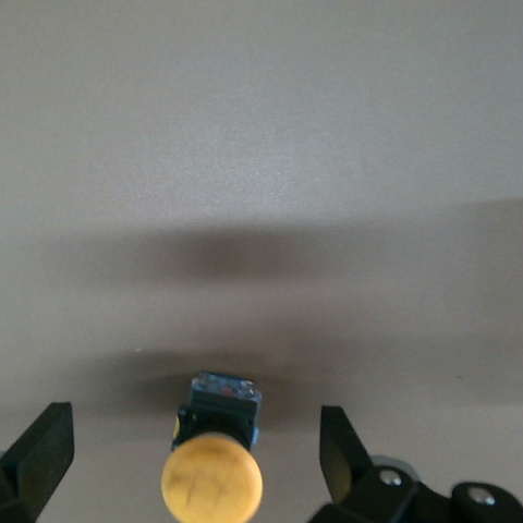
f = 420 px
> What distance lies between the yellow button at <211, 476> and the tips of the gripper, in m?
0.022 m
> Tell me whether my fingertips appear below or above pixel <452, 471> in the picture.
above
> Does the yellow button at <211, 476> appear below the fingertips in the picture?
yes
